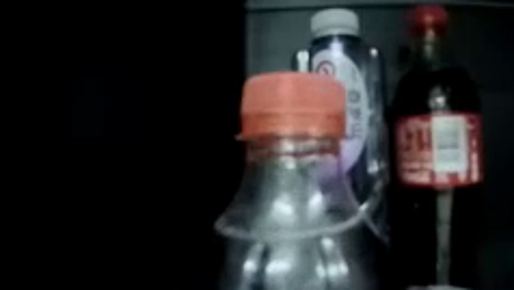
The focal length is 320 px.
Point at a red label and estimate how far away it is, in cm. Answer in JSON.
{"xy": [437, 146], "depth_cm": 20.8}
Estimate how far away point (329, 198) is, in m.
0.08
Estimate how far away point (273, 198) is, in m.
0.08
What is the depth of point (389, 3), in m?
0.28
